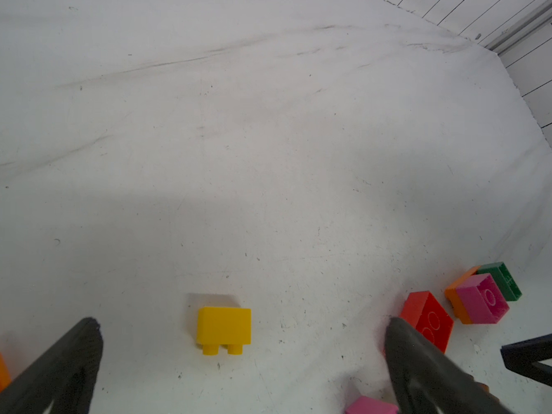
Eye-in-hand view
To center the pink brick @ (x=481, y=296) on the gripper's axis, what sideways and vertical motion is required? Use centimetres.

21.2 cm to the right, then 11.4 cm down

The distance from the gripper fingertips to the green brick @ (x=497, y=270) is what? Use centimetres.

approximately 30.7 cm

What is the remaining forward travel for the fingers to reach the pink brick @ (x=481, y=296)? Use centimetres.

approximately 11.1 cm

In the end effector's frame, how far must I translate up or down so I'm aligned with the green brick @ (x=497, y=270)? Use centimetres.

11.4 cm down

